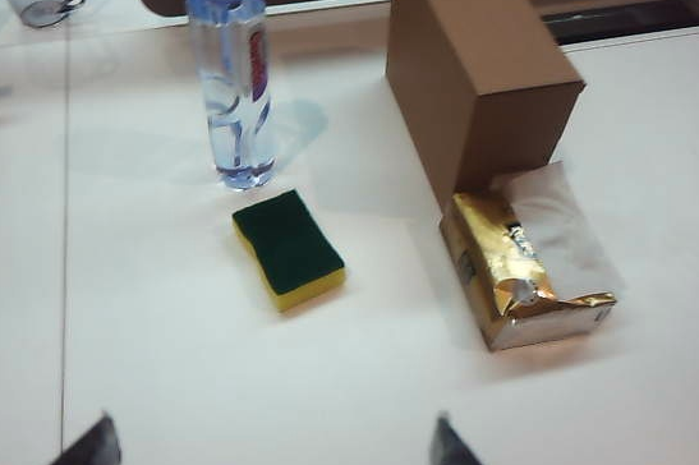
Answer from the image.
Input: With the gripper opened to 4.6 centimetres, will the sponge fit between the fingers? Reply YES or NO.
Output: NO
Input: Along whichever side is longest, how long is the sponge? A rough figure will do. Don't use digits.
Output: eleven centimetres
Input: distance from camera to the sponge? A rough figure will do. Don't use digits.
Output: fifty-two centimetres
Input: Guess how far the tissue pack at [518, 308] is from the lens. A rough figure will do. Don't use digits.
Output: forty-seven centimetres
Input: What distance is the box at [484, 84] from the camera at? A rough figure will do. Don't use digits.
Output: forty-six centimetres
